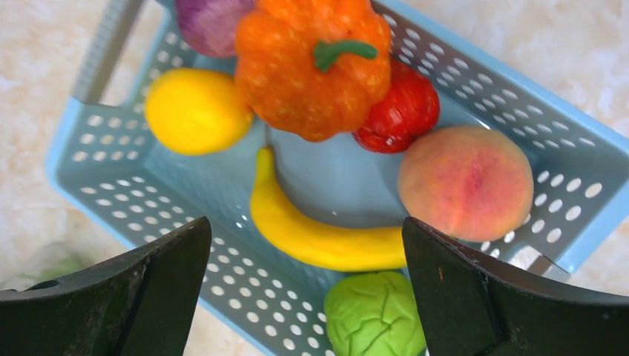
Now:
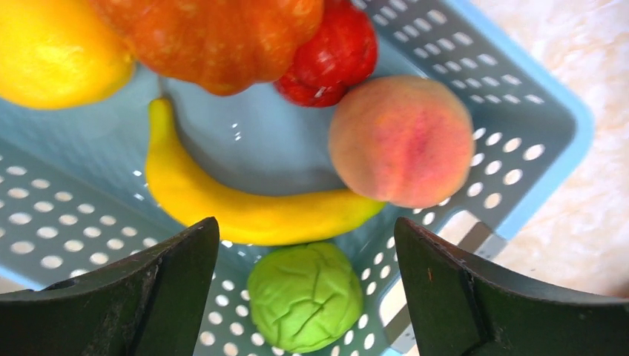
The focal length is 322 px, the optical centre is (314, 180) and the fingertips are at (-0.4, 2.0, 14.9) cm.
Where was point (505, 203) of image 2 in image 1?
[566, 237]
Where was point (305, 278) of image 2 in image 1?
[375, 299]
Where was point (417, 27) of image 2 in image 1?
[472, 87]
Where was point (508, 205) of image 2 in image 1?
[569, 238]
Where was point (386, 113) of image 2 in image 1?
[445, 156]
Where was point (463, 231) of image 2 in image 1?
[526, 264]
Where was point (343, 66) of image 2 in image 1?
[408, 119]
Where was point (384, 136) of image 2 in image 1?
[444, 174]
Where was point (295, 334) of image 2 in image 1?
[364, 350]
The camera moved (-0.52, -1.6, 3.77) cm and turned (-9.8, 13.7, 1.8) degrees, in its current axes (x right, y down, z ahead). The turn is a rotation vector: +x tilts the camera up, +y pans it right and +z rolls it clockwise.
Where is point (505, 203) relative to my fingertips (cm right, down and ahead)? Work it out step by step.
In image 1: (566, 237)
Lens distortion: small
Corrected for the turn = (566, 237) rotated by (9.8, -13.7, -1.8) degrees = (458, 172)
Shift in x = 458 - 505 = -47 px
Pixels from centre = 458 - 314 = 144 px
Depth = (focal length * move right - pixels from centre * move ahead) / shift = (322 * (-0.52) - 144 * 3.77) / (-47) = (-167.44 - 542.88) / (-47) = -710.32 / (-47) = 15.1 cm
Right of the camera = (x - centre x) * depth / focal length = (505 - 314) * 15.1 / 322 = 9.0 cm
Down from the camera = (y - centre y) * depth / focal length = (203 - 180) * 15.1 / 322 = 1.1 cm
Offset = (right, down, depth) - fingertips = (9.0, 1.1, 15.1) - (-0.4, 2.0, 14.9) = (9.4, -0.9, 0.2) cm
Between the fingers? no
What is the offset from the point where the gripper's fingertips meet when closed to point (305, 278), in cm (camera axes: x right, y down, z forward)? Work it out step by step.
In image 1: (375, 299)
Lens distortion: small
Corrected for the turn = (375, 299) rotated by (9.8, -13.7, -1.8) degrees = (299, 237)
Shift in y = 237 - 278 = -41 px
Pixels from centre = 237 - 180 = 57 px
Depth = (focal length * move down - pixels from centre * move ahead) / shift = (322 * (-1.6) - 57 * 3.77) / (-41) = (-515.2 - 214.89) / (-41) = -730.09 / (-41) = 17.8 cm
Right of the camera = (x - centre x) * depth / focal length = (305 - 314) * 17.8 / 322 = -0.5 cm
Down from the camera = (y - centre y) * depth / focal length = (278 - 180) * 17.8 / 322 = 5.4 cm
Offset = (right, down, depth) - fingertips = (-0.5, 5.4, 17.8) - (-0.4, 2.0, 14.9) = (-0.1, 3.4, 2.9) cm
Between the fingers? no
